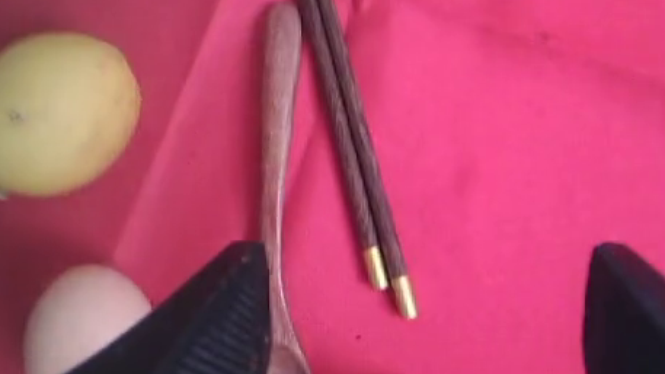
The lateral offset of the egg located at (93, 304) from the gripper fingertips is 4.3 inches to the left.
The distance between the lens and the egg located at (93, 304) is 9.4 inches.
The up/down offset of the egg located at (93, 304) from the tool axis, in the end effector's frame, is 3.0 inches down.
